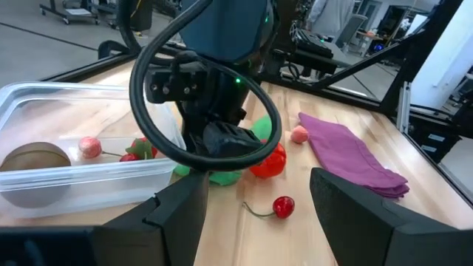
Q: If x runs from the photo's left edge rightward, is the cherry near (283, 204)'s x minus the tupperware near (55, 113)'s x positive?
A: Yes
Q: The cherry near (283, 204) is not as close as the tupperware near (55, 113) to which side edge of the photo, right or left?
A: Left
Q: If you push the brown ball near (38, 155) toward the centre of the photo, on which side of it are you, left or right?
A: Left
